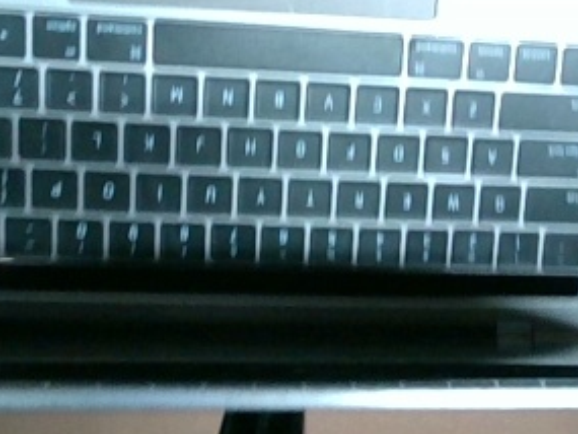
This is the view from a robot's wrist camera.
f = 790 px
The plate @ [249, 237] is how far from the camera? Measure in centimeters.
I can't see the plate here.
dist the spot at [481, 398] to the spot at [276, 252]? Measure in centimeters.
The distance is about 9.5 centimeters.
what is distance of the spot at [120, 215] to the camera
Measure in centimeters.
I'd estimate 29.5 centimeters.
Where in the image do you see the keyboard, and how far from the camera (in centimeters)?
[230, 151], 29.2 centimeters
